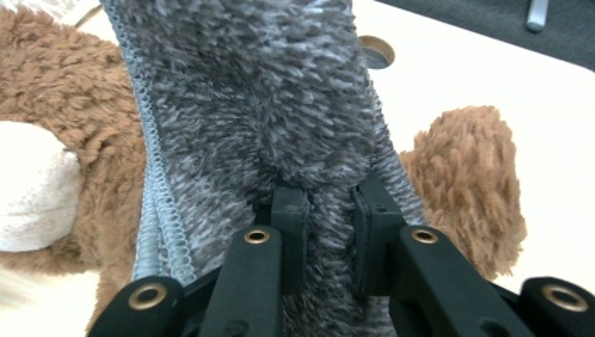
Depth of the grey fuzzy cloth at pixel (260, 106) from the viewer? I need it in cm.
8.7cm.
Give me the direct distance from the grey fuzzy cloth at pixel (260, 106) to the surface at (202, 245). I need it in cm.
4.4cm.
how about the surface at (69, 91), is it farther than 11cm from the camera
Yes.
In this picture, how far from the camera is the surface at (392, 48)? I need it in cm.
32.8cm.
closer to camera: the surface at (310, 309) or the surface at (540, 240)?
The surface at (310, 309).
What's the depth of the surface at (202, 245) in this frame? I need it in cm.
8.9cm.
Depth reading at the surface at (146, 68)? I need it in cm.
9.0cm.
